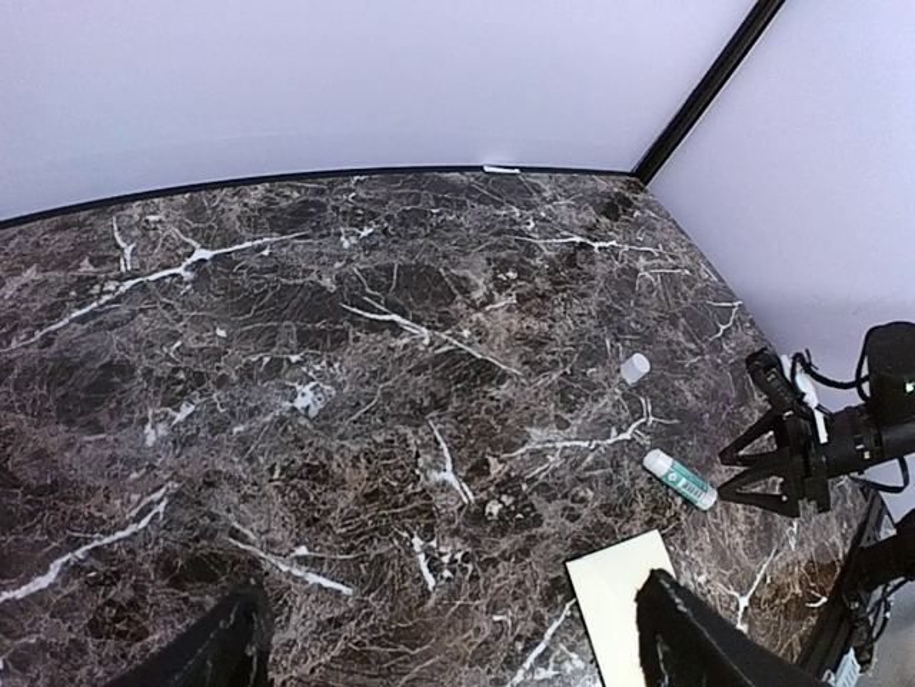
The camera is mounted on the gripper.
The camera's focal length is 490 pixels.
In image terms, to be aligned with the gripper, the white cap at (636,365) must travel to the left.
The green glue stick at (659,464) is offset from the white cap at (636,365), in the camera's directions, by 0.2 centimeters to the right, 8.9 centimeters down and 6.1 centimeters back.
